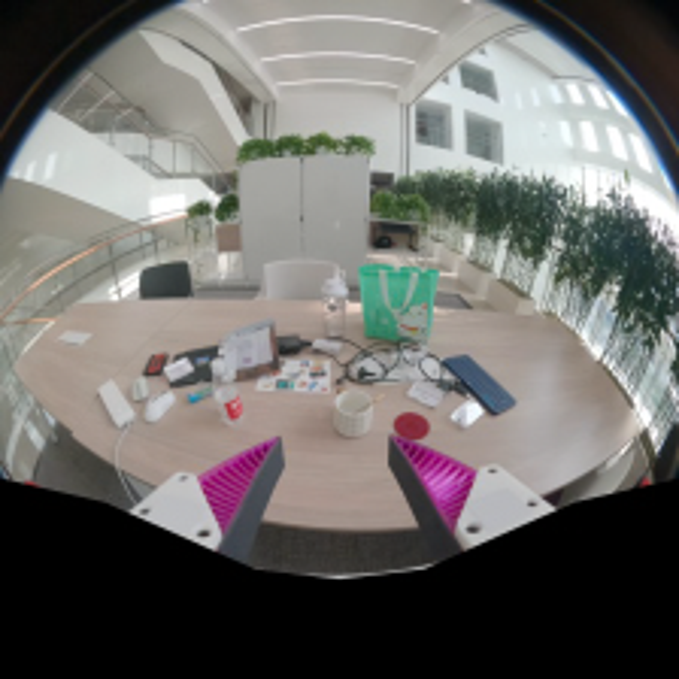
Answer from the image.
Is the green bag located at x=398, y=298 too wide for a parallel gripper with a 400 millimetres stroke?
no
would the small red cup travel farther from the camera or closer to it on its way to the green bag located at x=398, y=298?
farther
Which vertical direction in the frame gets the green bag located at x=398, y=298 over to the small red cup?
down
